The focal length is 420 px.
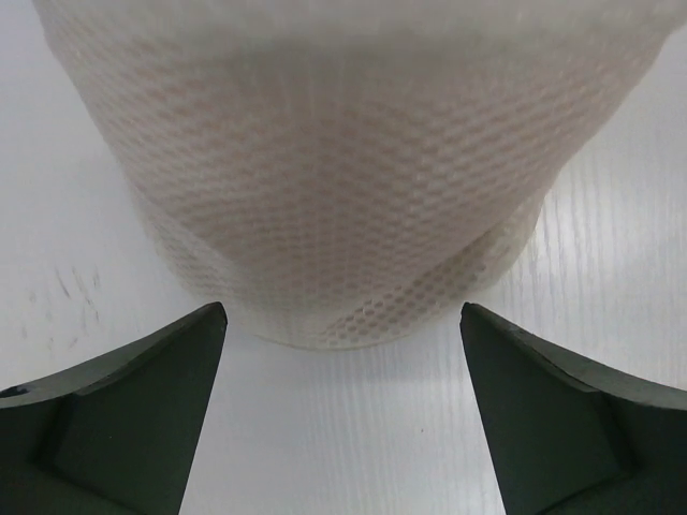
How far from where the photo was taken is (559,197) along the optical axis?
164 mm

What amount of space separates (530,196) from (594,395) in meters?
0.10

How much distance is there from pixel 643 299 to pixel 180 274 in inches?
7.75

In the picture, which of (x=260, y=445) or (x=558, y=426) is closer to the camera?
(x=558, y=426)

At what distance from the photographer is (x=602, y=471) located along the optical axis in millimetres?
68

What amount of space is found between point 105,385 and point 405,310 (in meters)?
0.12

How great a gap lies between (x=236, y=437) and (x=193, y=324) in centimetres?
11.6

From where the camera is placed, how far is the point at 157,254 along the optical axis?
19.9 centimetres

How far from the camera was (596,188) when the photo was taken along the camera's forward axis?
0.527 ft

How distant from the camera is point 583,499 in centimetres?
7.5

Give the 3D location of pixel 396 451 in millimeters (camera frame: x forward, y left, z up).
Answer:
(200, -24, -89)

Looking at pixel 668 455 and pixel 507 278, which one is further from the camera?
pixel 507 278

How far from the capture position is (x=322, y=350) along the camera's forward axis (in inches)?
7.49

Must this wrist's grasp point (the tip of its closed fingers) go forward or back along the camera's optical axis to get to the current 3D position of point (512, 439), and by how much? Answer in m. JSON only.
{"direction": "back", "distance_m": 0.045}

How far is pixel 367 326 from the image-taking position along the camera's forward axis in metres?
0.18

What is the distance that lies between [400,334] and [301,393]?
0.195ft

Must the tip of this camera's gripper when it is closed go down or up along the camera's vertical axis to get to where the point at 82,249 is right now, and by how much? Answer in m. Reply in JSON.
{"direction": "up", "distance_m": 0.025}

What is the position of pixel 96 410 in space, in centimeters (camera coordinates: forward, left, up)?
(7.4, 4.5, -2.6)

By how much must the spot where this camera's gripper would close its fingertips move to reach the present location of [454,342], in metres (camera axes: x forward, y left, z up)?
(0.034, -0.049, -0.017)

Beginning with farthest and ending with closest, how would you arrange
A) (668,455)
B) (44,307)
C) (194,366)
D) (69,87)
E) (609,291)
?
(44,307) > (69,87) > (609,291) > (194,366) > (668,455)

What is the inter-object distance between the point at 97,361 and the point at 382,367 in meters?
0.12

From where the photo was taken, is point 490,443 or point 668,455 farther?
point 490,443

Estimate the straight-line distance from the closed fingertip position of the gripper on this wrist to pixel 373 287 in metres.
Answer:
0.02

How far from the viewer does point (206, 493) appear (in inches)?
8.84

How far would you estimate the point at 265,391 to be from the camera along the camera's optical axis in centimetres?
20.5

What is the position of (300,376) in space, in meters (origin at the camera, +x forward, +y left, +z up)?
(0.200, 0.022, -0.053)

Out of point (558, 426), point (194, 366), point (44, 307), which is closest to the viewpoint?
point (558, 426)
